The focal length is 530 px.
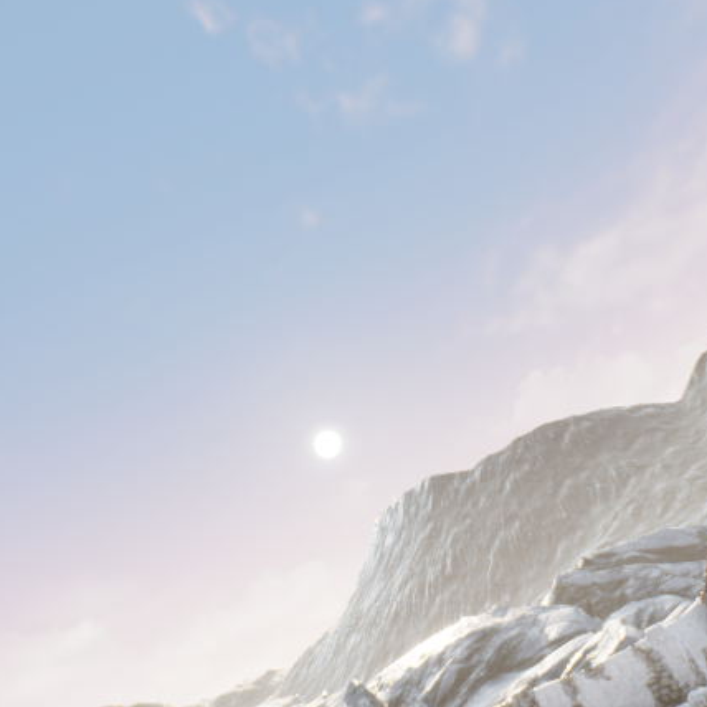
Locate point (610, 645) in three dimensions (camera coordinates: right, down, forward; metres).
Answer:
(12.02, 13.63, 23.09)

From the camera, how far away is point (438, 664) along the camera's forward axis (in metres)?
31.0

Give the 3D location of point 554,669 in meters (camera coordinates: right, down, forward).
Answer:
(10.25, 16.08, 25.26)

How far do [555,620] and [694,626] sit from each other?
14.7 m

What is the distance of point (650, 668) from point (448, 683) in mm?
14278

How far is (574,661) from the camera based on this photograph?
2423cm

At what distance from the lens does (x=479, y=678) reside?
28.7 metres

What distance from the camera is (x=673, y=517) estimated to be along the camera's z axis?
244 feet

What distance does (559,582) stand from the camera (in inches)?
1568

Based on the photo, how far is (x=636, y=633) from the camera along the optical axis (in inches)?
892

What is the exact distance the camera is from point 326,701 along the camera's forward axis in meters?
28.7

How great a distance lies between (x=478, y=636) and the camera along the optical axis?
32.4 metres

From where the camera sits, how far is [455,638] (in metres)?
33.6

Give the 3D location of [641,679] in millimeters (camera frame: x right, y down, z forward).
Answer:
(10450, 11818, 17770)

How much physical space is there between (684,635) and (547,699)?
5.79m
